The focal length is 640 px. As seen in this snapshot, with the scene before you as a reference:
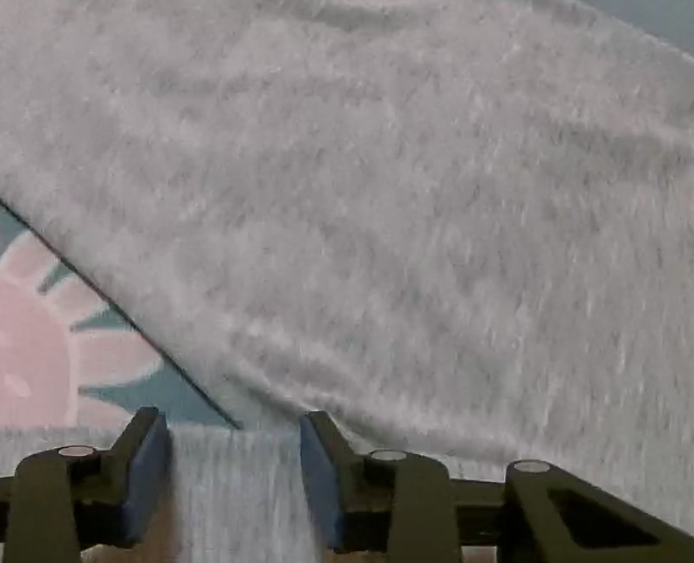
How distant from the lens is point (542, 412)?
0.575ft

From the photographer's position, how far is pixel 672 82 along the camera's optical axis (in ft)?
0.93

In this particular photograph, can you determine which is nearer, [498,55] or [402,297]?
[402,297]

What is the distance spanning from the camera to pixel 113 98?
0.22 metres

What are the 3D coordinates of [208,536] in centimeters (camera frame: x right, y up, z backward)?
(-3.0, -5.9, -14.0)

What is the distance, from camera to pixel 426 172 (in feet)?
0.72

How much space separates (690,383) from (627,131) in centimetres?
11.5

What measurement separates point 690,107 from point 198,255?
24.1 centimetres

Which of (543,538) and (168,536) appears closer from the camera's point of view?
(543,538)

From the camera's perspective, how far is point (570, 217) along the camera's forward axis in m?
0.22

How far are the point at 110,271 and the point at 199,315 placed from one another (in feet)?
0.10

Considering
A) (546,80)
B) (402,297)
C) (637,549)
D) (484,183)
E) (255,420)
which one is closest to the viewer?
(637,549)

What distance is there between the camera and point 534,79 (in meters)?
0.26

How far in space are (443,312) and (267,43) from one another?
13.4 centimetres

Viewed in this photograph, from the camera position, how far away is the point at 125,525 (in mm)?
87

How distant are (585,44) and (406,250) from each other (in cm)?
16.8

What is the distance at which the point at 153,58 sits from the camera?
234 millimetres

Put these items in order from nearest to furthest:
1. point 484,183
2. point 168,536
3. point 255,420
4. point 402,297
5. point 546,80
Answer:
point 168,536, point 255,420, point 402,297, point 484,183, point 546,80

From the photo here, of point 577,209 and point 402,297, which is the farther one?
point 577,209

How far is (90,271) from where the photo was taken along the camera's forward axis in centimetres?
17.9

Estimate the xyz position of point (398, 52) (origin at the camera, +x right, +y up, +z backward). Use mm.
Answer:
(24, 94, -258)

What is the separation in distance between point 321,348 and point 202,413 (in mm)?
36

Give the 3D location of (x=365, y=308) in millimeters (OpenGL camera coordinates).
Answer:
(5, -8, -186)
